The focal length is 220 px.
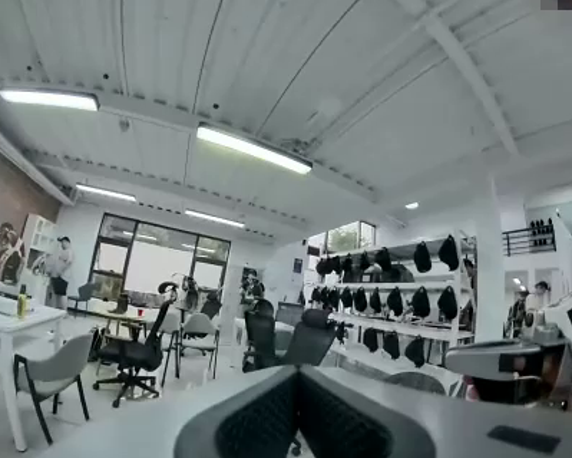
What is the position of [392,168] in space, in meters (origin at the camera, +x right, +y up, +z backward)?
(1.319, 0.786, -2.548)

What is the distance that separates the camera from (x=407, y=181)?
2.677 metres

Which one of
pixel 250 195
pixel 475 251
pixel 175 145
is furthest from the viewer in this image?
pixel 250 195

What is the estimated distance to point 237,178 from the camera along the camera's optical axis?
10.990 feet

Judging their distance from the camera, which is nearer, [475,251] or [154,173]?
[475,251]

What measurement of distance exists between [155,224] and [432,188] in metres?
5.002

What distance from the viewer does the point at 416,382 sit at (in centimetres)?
128.3

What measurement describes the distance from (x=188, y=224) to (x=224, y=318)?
226.3 centimetres

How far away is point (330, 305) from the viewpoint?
8.681 feet

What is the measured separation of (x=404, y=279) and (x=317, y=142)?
1.734m

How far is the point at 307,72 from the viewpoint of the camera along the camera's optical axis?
156.9cm

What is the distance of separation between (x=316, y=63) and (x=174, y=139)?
1.938 metres

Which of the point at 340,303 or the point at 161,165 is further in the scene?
the point at 161,165

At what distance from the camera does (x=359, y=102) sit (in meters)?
1.753

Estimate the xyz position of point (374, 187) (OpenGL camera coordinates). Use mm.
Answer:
(1286, 629, -3026)

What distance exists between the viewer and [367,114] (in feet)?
6.060

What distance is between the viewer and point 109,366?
1.811 m

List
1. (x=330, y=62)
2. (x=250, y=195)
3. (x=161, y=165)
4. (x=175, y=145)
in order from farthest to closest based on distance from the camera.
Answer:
(x=250, y=195) → (x=161, y=165) → (x=175, y=145) → (x=330, y=62)

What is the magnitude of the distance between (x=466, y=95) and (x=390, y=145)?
0.924 metres

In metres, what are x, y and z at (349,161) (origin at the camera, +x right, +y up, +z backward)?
(0.763, 0.839, -2.577)

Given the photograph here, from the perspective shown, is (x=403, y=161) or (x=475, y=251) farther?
(x=403, y=161)

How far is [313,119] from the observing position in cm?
183.9

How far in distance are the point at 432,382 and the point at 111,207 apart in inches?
231.03
